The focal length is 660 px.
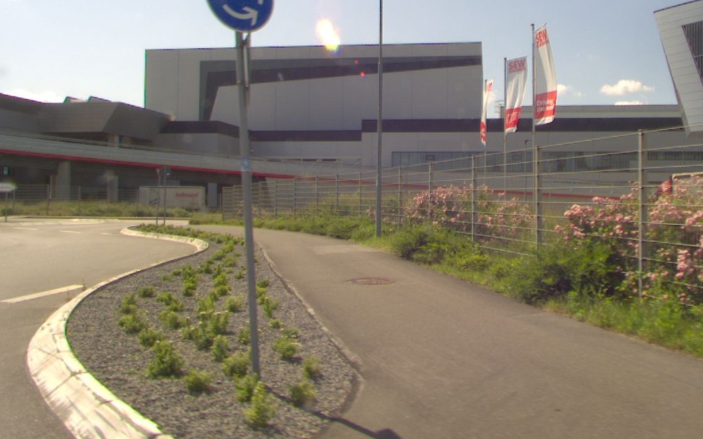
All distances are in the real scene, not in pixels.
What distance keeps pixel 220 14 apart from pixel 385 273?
269 inches

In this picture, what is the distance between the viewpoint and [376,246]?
1616cm

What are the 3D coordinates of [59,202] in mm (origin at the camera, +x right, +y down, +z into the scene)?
(-22422, -1398, 53069)

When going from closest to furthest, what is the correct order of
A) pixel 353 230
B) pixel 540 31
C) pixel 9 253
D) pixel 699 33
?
1. pixel 9 253
2. pixel 353 230
3. pixel 540 31
4. pixel 699 33

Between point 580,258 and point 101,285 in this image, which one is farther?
point 101,285

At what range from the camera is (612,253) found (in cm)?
797

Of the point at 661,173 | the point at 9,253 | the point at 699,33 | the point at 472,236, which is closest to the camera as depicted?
the point at 661,173

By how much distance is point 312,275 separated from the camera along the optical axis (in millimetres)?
11209

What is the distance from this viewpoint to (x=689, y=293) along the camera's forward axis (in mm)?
6799

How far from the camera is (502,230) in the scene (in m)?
13.1

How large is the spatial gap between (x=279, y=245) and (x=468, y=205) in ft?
22.4

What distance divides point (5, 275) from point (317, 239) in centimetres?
1001

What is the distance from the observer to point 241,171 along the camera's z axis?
6425cm

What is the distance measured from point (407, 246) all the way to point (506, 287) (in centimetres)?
435

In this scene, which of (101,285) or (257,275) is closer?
(101,285)

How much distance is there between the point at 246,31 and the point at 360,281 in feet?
19.4

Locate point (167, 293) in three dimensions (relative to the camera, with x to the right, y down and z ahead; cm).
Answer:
(-253, 97, 948)

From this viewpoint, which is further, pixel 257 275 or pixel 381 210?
pixel 381 210

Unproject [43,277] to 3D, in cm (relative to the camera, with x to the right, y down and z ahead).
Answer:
(-504, 90, 1142)

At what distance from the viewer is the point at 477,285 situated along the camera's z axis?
32.0 feet

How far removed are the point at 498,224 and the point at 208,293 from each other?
651cm

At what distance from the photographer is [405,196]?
1663 centimetres

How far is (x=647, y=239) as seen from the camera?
7365 millimetres
